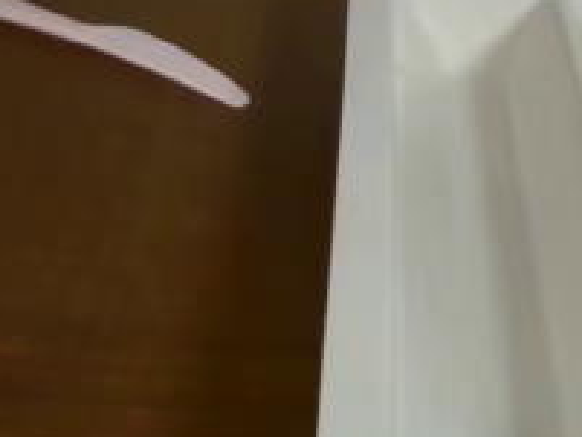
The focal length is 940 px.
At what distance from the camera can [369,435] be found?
0.222m

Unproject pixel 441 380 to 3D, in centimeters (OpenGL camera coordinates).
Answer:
(5.0, -5.2, -30.5)

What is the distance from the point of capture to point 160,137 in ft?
1.245

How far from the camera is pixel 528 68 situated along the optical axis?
405mm

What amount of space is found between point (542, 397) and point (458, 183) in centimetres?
10.6

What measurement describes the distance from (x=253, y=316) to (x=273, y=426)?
43mm

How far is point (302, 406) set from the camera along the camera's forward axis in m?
0.291

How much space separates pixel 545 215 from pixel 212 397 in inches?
5.58

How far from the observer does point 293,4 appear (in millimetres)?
461

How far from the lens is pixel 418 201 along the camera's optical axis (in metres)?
0.369

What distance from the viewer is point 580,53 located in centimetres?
36.4

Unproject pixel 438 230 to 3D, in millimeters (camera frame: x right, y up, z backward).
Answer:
(57, -4, -358)

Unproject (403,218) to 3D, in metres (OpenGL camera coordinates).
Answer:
(0.044, 0.000, -0.359)

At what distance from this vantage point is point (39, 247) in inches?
13.07

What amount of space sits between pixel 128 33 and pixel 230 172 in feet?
0.329

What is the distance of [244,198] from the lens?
357 mm
